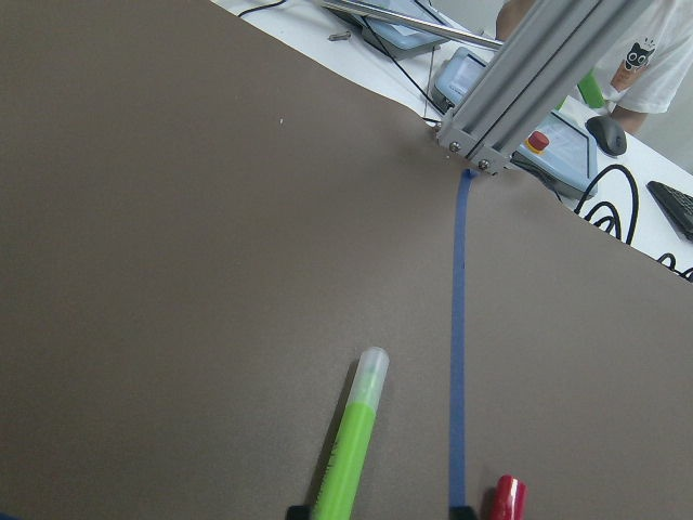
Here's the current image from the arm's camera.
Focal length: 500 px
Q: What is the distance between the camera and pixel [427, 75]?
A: Its depth is about 81.2 centimeters.
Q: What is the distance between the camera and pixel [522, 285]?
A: Its depth is about 39.3 centimeters.
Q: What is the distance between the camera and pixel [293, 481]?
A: Its depth is about 22.1 centimeters.
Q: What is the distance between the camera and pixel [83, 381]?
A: Its depth is about 20.5 centimeters.
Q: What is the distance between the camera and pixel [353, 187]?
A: Its depth is about 36.6 centimeters.
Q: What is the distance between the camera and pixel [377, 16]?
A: Its depth is about 76.4 centimeters.
